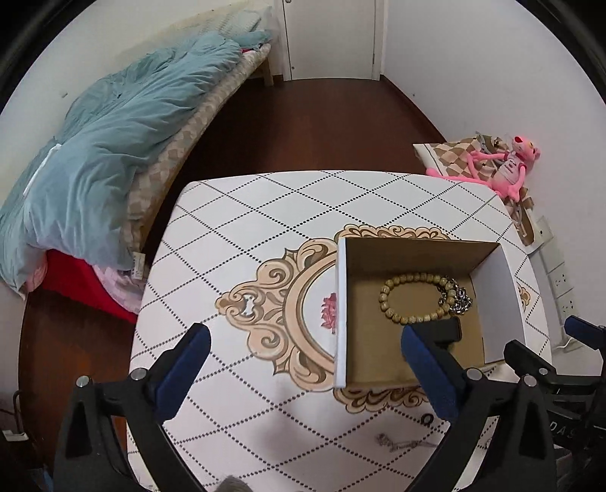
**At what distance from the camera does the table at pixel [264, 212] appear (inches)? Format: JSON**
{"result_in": 12.1}

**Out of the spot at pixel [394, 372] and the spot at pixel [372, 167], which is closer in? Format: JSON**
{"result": "spot at pixel [394, 372]"}

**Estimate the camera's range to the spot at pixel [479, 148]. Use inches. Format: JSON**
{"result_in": 25.5}

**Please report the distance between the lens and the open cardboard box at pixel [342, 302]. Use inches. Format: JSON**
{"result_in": 6.5}

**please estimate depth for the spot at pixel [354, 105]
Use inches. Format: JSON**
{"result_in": 54.8}

